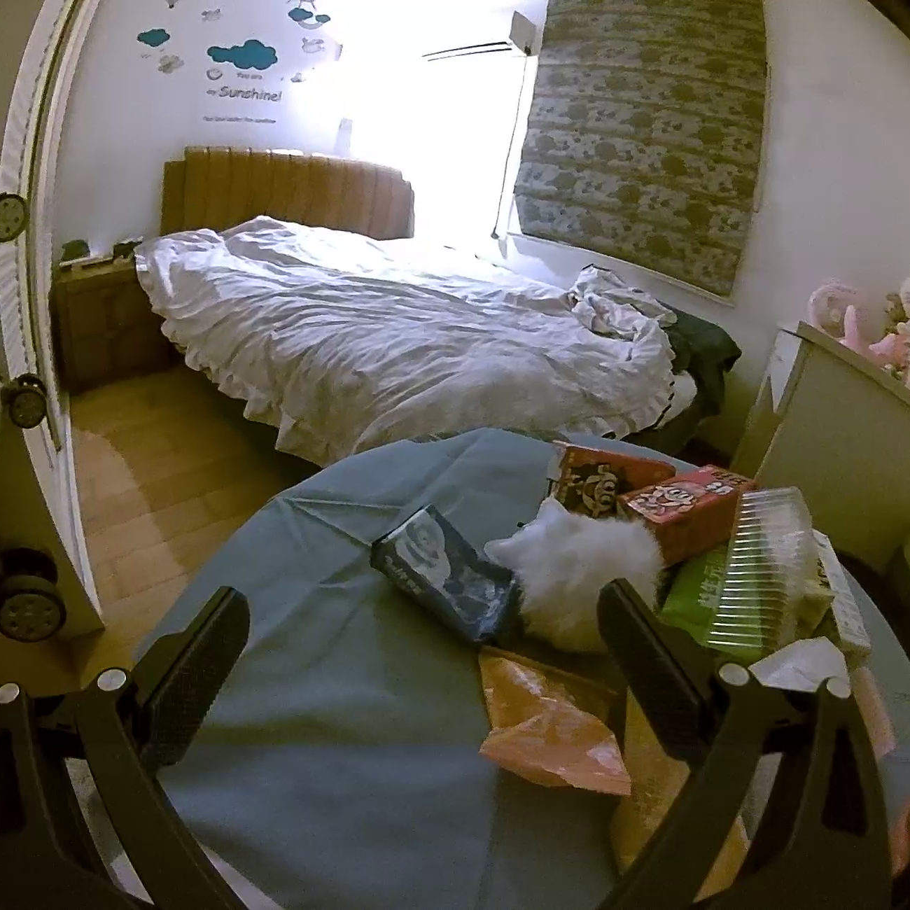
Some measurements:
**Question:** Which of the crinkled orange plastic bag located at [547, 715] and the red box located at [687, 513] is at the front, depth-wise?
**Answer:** the crinkled orange plastic bag

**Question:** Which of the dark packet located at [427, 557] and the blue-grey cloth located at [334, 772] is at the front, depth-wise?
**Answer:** the blue-grey cloth

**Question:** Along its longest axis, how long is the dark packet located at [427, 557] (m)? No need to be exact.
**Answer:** 0.07 metres

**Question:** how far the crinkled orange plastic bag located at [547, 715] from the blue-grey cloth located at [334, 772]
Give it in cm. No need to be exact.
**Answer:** 8 centimetres

